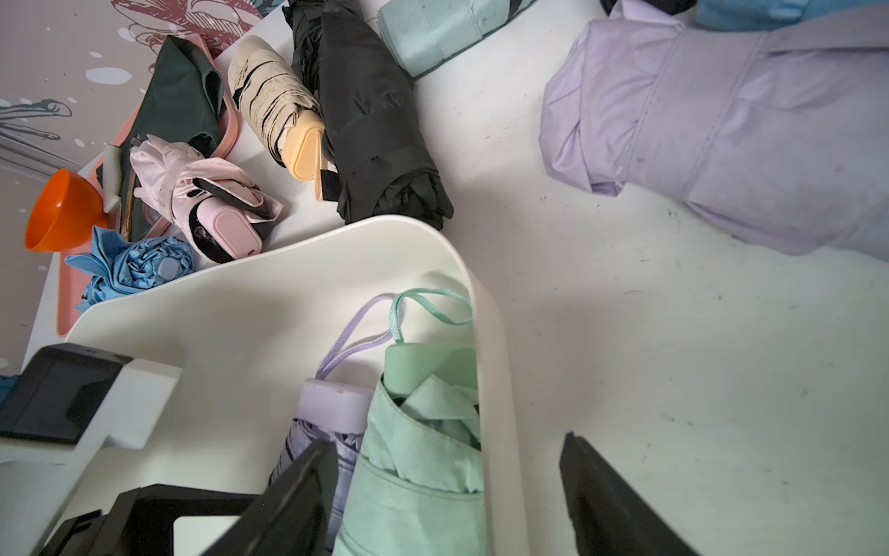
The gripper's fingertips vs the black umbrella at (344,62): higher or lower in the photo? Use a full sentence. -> The gripper's fingertips are lower in the photo.
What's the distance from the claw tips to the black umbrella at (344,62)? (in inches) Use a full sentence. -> The distance separating the black umbrella at (344,62) from the fingertips is 9.2 inches.
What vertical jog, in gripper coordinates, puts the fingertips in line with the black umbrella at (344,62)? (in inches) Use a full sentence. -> The up/down offset of the black umbrella at (344,62) from the tool axis, in the gripper's frame, is 4.5 inches up.
